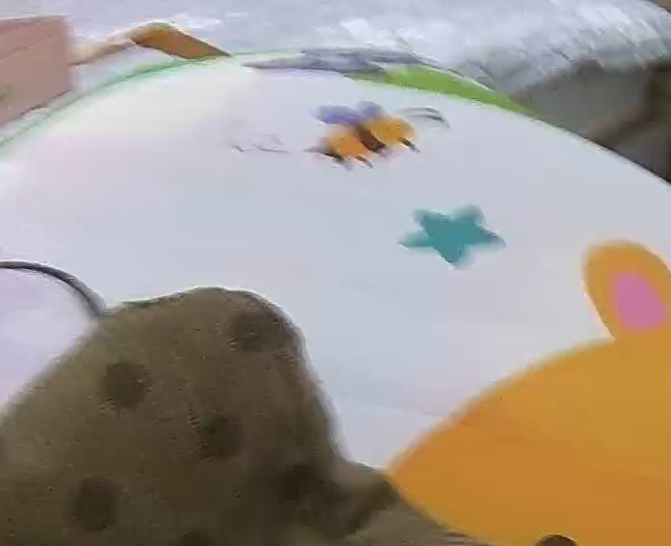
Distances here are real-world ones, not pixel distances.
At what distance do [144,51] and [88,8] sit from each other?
0.340 metres

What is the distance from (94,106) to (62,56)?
3.56 inches

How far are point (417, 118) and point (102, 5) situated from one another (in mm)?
685

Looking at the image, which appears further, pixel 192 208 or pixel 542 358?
pixel 192 208

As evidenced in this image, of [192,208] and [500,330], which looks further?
[192,208]

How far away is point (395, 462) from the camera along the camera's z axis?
0.231m

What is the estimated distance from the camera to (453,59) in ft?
2.216

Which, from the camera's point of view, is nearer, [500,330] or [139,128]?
[500,330]

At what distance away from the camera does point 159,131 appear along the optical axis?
46.2cm

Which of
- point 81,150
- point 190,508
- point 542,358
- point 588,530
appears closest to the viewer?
point 190,508

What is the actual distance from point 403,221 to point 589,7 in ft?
2.469

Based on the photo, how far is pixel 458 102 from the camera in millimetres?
469

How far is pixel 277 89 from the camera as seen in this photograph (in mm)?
499

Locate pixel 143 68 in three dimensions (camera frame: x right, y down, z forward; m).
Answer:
(-0.175, -0.183, 0.615)

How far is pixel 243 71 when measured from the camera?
1.799ft

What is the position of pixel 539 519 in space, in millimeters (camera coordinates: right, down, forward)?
(61, 75, 208)

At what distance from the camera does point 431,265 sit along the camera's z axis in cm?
32.8

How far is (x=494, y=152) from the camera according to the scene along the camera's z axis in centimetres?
41.2

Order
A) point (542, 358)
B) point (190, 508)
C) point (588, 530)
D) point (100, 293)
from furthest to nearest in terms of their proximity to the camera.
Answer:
point (100, 293)
point (542, 358)
point (588, 530)
point (190, 508)

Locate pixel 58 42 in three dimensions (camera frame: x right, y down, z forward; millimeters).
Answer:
(-240, -200, 567)

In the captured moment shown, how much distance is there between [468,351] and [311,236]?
10.7 cm

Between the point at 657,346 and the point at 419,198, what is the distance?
0.492ft

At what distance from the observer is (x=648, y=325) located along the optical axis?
283 mm
